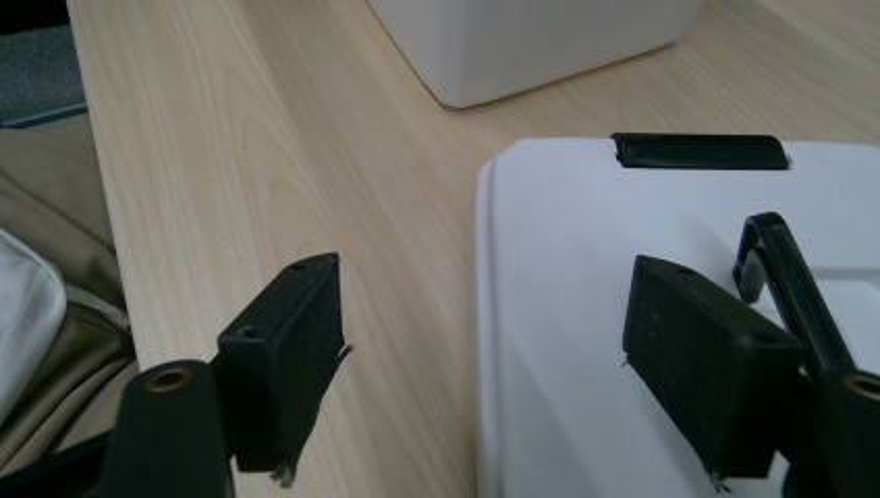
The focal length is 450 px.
Input: Ranking the black handle at (789, 281) and the flat white lid at (625, 237) by distance from the camera, which comes out farther?
Output: the flat white lid
Input: What's the depth to the black latch at (698, 152) in centimetres?
Output: 18.0cm
